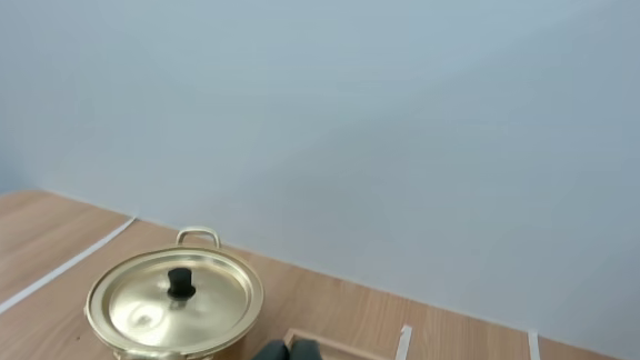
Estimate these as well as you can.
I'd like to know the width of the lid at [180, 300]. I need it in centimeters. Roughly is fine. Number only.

15

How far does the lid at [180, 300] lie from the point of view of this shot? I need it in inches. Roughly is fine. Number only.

16

